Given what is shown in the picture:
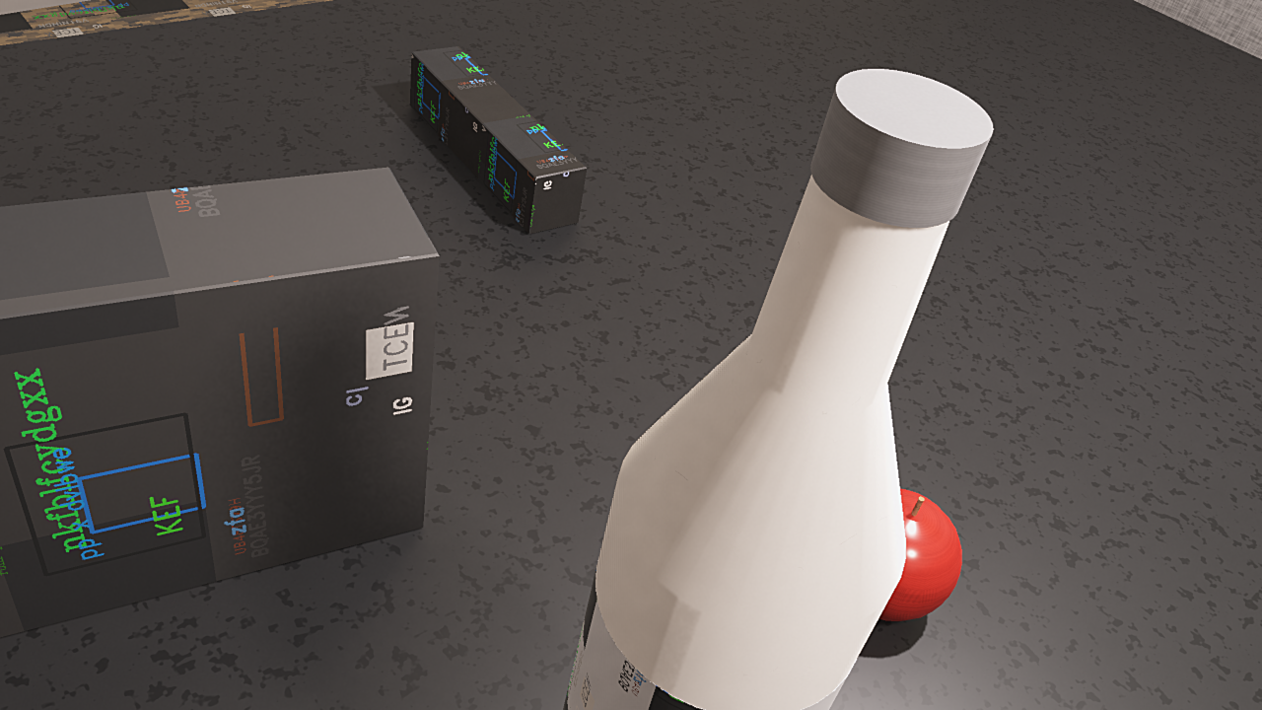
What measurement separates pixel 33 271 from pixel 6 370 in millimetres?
33

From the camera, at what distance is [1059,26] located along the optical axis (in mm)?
1136

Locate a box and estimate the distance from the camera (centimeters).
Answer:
(497, 139), 66.9 centimeters

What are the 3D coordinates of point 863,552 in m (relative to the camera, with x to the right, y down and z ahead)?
(0.054, 0.046, 0.240)

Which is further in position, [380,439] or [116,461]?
[380,439]

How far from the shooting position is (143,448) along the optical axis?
374mm

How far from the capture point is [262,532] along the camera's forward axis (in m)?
0.431

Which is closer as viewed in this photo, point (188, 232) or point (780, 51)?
point (188, 232)

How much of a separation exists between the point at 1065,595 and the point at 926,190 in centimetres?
39.1

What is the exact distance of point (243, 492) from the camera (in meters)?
0.411

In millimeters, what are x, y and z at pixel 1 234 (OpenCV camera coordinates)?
(-209, -40, 346)

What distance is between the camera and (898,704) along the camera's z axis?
0.449 metres

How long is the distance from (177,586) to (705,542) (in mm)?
285

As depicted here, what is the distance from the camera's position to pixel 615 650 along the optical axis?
0.895ft

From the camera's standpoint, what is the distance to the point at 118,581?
1.351 feet

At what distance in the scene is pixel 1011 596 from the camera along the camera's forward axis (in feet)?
1.661

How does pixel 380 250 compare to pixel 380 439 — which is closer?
pixel 380 250

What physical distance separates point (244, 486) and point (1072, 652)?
0.377 meters
